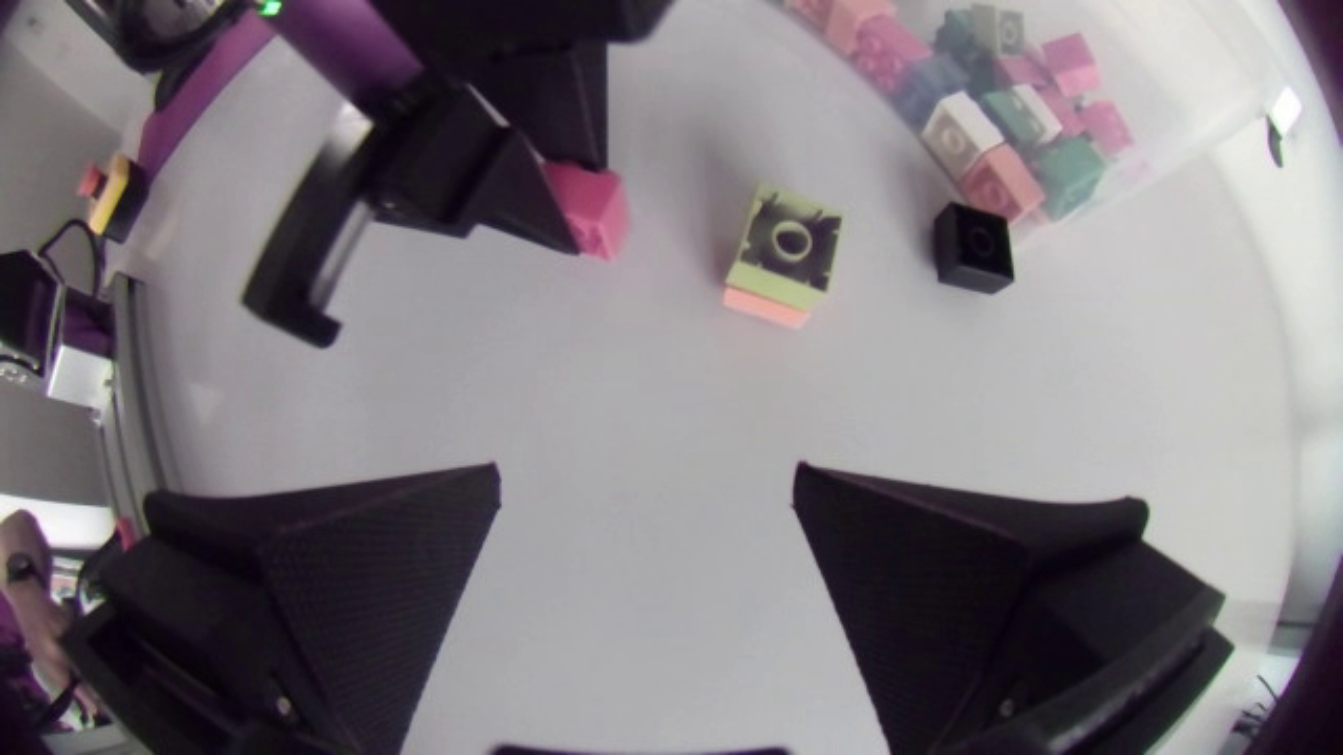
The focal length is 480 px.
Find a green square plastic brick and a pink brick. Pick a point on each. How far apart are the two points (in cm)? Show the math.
Green square plastic brick: pixel (790, 240), depth: about 14.9 cm
Pink brick: pixel (590, 191), depth: about 16.0 cm
Offset in the image plane: about 7.0 cm
Depth offset = 16.0 - 14.9 = 1.1 cm
Total distance = sqrt(offset in the image plane^2 + depth offset^2) = sqrt(7.0^2 + 1.1^2) = 7.1 cm
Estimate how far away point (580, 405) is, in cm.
18.3
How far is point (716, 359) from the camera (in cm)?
18.3
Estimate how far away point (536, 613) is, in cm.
16.6
